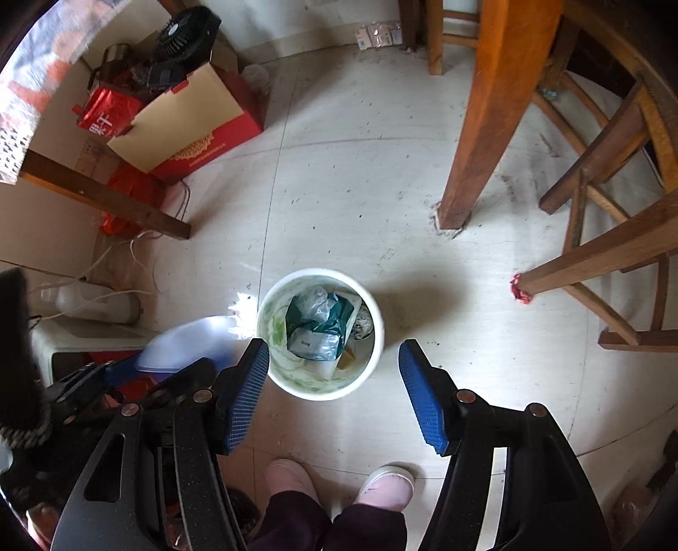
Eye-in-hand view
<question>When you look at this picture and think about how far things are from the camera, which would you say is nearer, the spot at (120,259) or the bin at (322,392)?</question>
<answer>bin at (322,392)</answer>
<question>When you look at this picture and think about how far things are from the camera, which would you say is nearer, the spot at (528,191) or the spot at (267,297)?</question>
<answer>spot at (267,297)</answer>
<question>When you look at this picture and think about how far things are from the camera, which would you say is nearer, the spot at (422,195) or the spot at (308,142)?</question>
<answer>spot at (422,195)</answer>
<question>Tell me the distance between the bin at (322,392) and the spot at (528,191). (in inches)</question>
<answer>23.0</answer>
